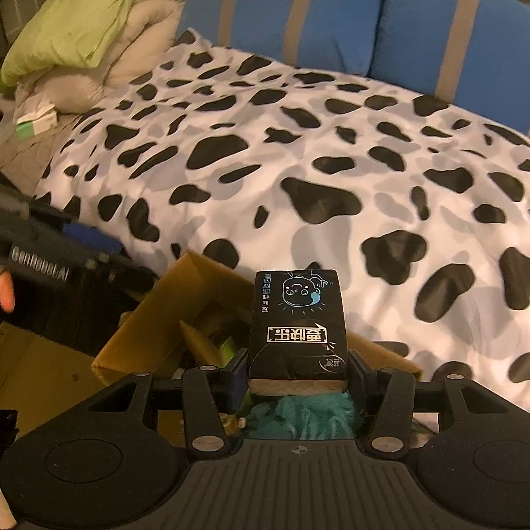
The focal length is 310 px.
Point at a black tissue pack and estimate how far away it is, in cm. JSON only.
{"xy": [298, 321], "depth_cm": 13.9}
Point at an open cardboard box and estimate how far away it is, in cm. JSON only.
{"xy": [155, 321], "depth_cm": 29.5}
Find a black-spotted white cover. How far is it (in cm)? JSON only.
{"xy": [343, 183], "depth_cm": 38.2}
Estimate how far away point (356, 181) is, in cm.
38.4
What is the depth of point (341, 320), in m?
0.14
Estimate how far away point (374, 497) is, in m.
0.04
